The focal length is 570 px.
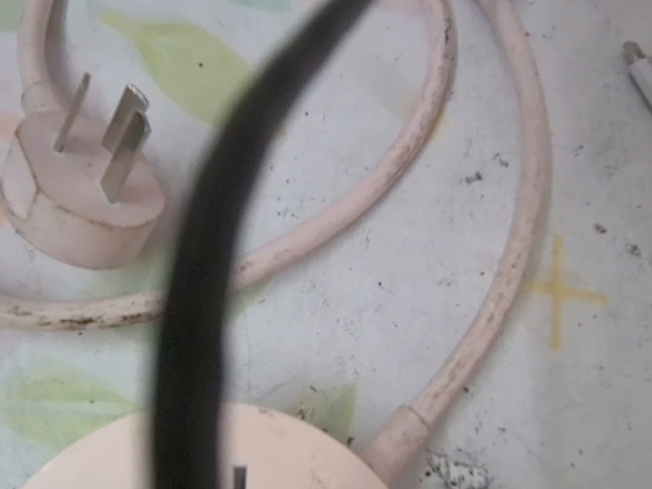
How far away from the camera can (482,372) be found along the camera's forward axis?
0.511 ft

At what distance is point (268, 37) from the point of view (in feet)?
0.624

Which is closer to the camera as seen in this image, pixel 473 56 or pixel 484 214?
pixel 484 214

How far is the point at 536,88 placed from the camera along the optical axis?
191 mm

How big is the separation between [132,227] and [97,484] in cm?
5.6

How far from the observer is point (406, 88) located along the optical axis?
0.188 meters

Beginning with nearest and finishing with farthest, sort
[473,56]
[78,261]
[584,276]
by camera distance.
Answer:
[78,261], [584,276], [473,56]

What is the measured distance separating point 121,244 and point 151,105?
5.4 centimetres

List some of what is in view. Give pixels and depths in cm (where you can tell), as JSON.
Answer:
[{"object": "three-pin plug", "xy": [87, 190], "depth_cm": 13.5}, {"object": "black cable", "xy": [201, 329]}]

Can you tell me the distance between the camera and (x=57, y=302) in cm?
15.0

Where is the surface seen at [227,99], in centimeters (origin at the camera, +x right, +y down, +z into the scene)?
(-3.0, -3.9, 18.0)

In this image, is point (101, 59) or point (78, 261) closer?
point (78, 261)

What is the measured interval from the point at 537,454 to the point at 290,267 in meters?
0.084

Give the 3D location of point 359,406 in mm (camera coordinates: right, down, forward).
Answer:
(9, 42, 148)

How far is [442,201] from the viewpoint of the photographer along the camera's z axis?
175 mm

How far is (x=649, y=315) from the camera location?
168 millimetres

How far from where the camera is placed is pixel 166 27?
187mm

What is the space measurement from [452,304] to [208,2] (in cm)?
11.8
